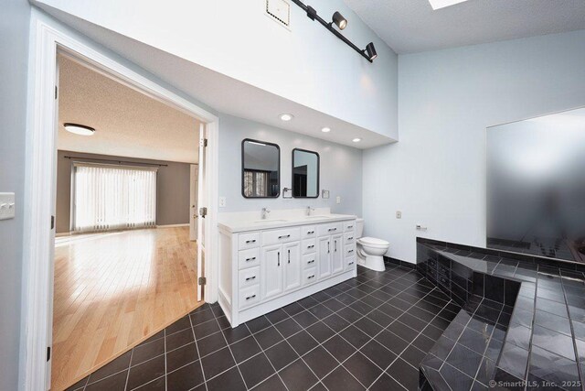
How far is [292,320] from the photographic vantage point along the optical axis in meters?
1.79

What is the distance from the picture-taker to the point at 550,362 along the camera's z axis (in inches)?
35.2

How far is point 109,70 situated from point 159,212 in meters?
6.05

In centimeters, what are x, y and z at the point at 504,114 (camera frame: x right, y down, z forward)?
(248, -95, 224)

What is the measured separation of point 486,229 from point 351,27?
115 inches

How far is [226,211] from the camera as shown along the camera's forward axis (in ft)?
7.07

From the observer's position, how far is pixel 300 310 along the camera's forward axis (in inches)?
76.7

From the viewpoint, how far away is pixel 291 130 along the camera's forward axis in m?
2.67

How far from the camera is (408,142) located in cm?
299

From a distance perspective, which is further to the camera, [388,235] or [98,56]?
[388,235]

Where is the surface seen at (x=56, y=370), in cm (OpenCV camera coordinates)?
(-154, 114, 124)

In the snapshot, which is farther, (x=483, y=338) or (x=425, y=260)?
(x=425, y=260)

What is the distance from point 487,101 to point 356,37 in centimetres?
180

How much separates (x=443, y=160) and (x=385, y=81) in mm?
1420

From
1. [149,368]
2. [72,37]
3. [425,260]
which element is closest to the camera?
[72,37]

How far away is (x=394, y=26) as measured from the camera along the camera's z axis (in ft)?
8.04

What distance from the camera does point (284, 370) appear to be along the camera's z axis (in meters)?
1.28

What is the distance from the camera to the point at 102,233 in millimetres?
5219

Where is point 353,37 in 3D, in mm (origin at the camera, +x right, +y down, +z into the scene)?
(744, -1935, 2334)

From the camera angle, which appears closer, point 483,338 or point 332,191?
point 483,338

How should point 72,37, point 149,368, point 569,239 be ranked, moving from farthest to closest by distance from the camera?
point 569,239, point 149,368, point 72,37

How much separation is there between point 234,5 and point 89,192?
21.3ft

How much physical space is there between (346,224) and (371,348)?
1.39 metres
